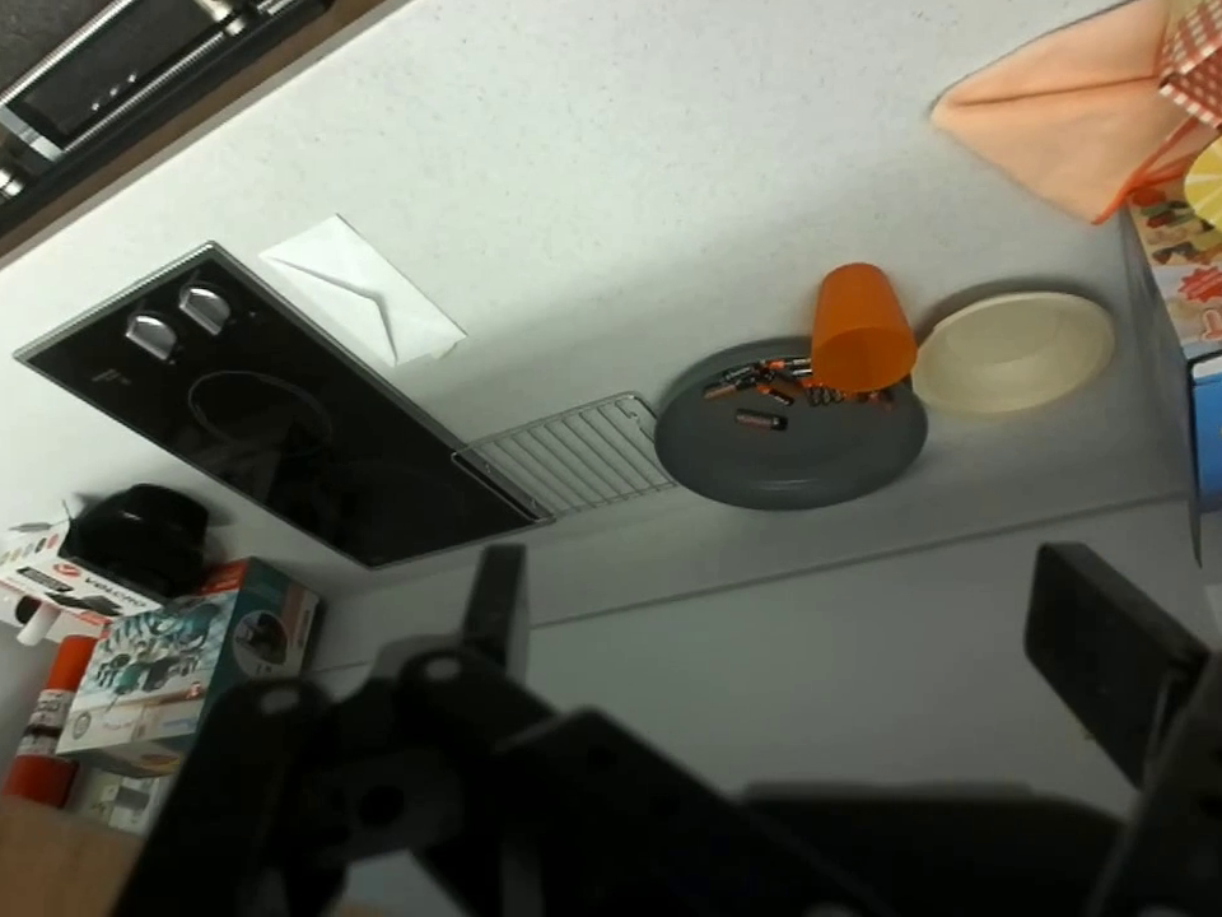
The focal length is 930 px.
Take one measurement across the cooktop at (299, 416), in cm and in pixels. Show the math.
Real span ≈ 47.5 cm
Opposite edges: (113, 299), (488, 536)
Apparent span = √((488 - 113)² + (536 - 299)²) = 444 px
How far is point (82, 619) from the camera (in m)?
1.328
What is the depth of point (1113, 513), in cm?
79.0
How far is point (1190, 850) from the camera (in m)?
0.078
